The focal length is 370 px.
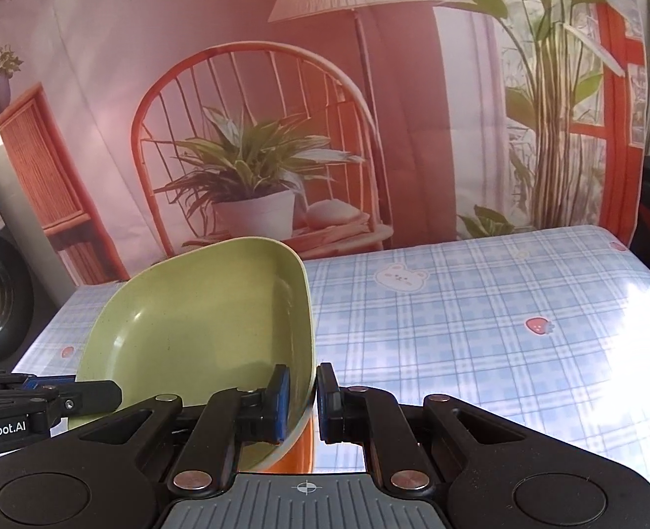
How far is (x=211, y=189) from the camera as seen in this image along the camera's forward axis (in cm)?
59.9

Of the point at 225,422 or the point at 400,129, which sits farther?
the point at 400,129

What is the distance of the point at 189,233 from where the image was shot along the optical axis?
656 millimetres

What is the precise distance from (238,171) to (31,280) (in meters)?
1.276

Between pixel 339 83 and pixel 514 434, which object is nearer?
pixel 514 434

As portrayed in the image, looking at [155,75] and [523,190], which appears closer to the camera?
[155,75]

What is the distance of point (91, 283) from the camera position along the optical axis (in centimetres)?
73.1

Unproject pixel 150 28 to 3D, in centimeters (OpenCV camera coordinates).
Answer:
(-26.0, -37.0, 43.7)

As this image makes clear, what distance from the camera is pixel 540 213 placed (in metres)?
0.575

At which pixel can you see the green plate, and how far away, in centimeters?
(201, 325), 19.4 centimeters

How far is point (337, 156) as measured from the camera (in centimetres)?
55.9

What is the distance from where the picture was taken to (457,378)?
1.010 ft

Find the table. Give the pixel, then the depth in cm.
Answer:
(493,335), 33.9 cm

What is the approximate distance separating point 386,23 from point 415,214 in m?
0.318

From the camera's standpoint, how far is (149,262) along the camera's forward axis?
701 millimetres

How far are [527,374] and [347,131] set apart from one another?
41.3 centimetres

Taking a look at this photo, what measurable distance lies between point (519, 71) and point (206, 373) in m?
0.566

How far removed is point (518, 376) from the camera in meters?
0.292

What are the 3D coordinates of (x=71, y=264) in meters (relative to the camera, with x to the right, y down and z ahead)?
(-0.587, -0.007, 0.713)
